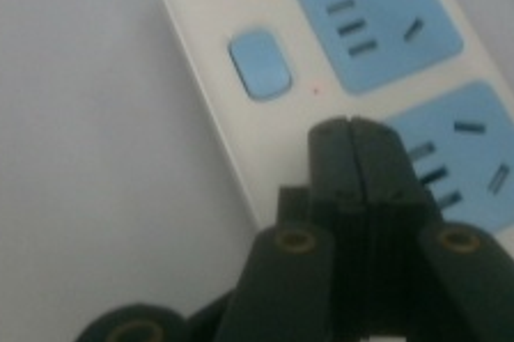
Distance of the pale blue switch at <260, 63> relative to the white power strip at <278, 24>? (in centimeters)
1.2 cm.

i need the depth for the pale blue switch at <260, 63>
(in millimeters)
121 mm.

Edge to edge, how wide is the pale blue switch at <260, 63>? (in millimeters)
12 mm.

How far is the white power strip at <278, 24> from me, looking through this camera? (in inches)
4.9 in.

